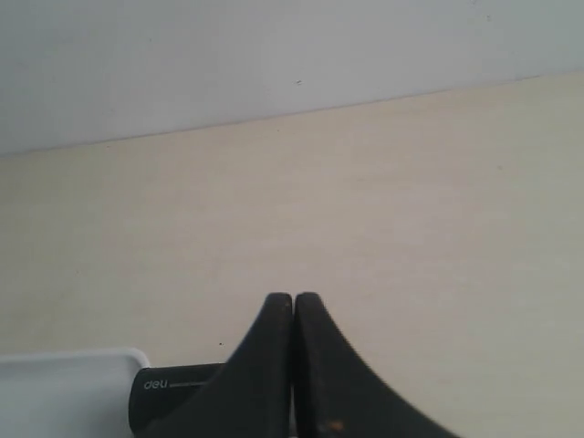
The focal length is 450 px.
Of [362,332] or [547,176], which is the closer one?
[362,332]

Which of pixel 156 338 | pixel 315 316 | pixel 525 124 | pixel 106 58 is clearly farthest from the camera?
pixel 106 58

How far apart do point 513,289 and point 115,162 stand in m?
0.484

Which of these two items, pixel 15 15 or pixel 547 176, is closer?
pixel 547 176

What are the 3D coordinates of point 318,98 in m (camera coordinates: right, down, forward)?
(0.034, -0.126, 0.548)

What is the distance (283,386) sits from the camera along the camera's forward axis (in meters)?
0.076

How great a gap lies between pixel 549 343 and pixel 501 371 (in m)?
0.039

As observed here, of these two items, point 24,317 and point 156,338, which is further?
point 24,317

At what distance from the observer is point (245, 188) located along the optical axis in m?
0.492

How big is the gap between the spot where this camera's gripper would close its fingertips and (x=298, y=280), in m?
0.268

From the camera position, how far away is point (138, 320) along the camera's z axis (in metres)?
0.395

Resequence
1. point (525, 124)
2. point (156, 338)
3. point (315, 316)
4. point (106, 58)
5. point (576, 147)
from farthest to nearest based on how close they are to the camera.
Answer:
point (106, 58), point (525, 124), point (576, 147), point (156, 338), point (315, 316)

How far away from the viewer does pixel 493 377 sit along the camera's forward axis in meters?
0.294

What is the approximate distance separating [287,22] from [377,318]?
0.317 metres

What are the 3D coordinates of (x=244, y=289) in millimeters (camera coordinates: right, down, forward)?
(-41, 77, 392)

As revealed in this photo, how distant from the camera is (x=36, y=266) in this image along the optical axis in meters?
0.478

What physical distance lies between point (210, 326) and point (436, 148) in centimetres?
28.5

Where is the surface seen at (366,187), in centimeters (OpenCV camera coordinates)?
(7.5, -1.4, 44.9)

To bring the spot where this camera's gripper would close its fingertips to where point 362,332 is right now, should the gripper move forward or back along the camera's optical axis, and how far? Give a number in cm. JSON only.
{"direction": "forward", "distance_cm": 21.7}

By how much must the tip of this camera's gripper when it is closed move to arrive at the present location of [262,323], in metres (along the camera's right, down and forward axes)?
(-0.006, -0.006, -0.023)

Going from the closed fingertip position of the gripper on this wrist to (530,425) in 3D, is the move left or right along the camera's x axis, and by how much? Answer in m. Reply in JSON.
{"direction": "right", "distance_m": 0.143}

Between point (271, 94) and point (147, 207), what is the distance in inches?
7.83

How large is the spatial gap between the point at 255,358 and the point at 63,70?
56.4cm

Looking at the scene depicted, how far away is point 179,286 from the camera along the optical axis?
41.2cm

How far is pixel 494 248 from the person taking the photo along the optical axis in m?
0.364

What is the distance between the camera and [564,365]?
28.9cm

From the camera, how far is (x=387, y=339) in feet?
1.078
